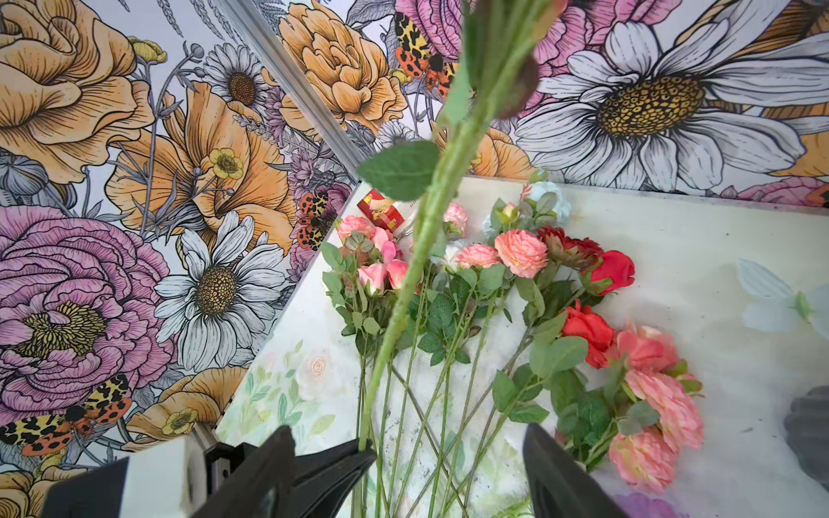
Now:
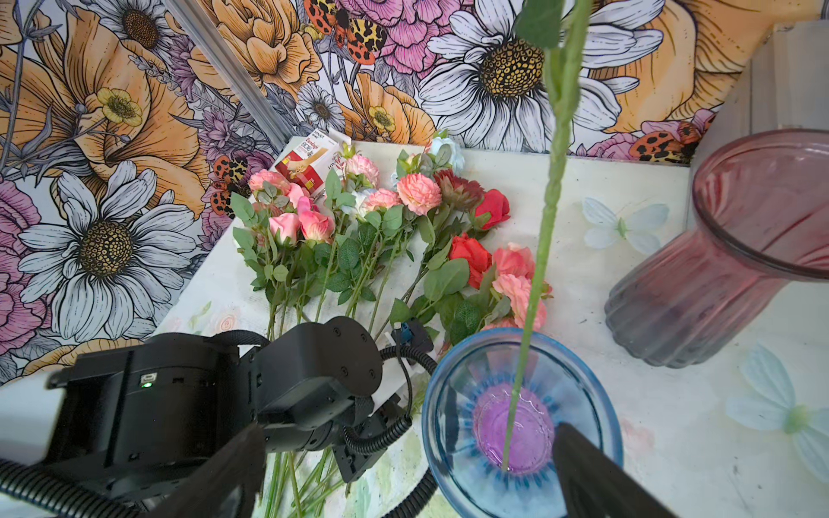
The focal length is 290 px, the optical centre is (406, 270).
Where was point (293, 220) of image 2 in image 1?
[382, 271]
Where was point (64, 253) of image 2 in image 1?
[186, 298]
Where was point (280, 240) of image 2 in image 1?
[370, 292]
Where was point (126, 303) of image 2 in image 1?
[231, 336]
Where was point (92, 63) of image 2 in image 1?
[205, 129]
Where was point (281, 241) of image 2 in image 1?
[371, 293]
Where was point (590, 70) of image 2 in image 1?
[764, 109]
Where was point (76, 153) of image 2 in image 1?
[194, 210]
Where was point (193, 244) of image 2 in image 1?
[283, 277]
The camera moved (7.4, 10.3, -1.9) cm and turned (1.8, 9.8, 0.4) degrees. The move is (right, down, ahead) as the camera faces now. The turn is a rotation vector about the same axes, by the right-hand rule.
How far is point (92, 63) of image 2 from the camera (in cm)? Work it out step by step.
Same point in image 1: (205, 129)
Lens distortion: small, but non-square pixels can throw off triangulation
Estimated depth ~ 49.3 cm
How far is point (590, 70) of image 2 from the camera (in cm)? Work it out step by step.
Same point in image 1: (764, 109)
Lens distortion: small, but non-square pixels can throw off triangulation
Estimated depth ~ 40.0 cm
